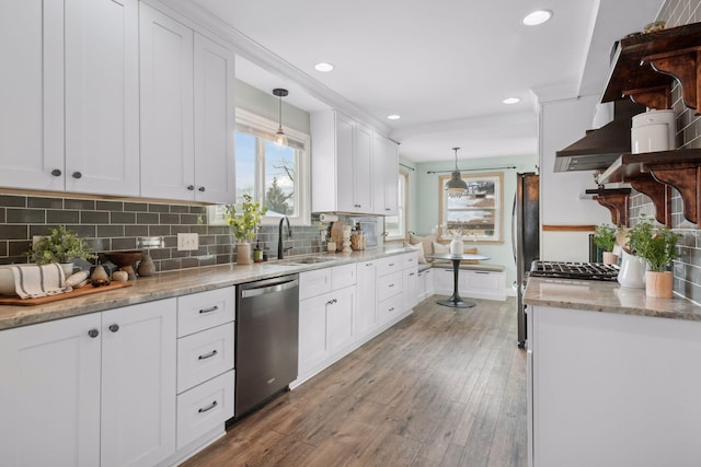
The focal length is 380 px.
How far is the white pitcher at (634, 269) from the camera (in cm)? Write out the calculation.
Opposite edges: (635, 254), (629, 288)
Real size ≈ 16.0 cm
Size in the image = √((635 - 629)² + (288 - 254)²) = 35 px
Depth = focal length · real size / size in the image = 380 · 16.0 / 35 = 173.7 cm
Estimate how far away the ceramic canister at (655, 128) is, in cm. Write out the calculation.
Opposite edges: (630, 131), (675, 131)
Real size ≈ 17.8 cm
Size in the image = 675 - 630 = 45 px
Depth = focal length · real size / size in the image = 380 · 17.8 / 45 = 150.3 cm
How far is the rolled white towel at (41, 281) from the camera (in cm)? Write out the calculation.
Opposite edges: (2, 276), (71, 274)
Real size ≈ 27.4 cm
Size in the image = √((71 - 2)² + (276 - 274)²) = 69 px
Depth = focal length · real size / size in the image = 380 · 27.4 / 69 = 150.9 cm
